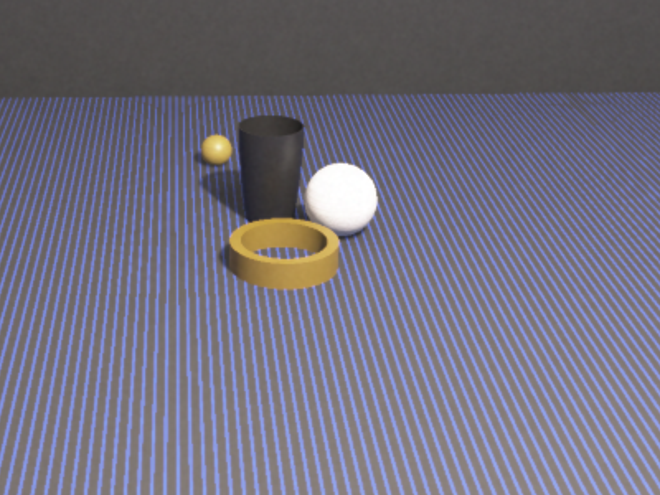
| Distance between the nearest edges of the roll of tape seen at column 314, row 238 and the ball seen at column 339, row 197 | 0.3 in |
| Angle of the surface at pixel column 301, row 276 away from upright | 0° |
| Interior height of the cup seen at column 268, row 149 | 3.4 in |
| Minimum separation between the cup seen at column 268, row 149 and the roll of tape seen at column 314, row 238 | 1.3 in |
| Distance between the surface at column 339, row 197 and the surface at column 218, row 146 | 8.8 in |
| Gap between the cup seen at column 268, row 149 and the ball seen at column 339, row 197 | 0.5 in |
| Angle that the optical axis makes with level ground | 25° |
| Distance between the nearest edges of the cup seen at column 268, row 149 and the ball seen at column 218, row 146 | 4.2 in |
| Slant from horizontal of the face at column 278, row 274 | 90° |
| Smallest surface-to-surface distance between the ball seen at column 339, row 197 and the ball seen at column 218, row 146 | 6.4 in |
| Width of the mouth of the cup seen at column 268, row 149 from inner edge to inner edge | 2.3 in |
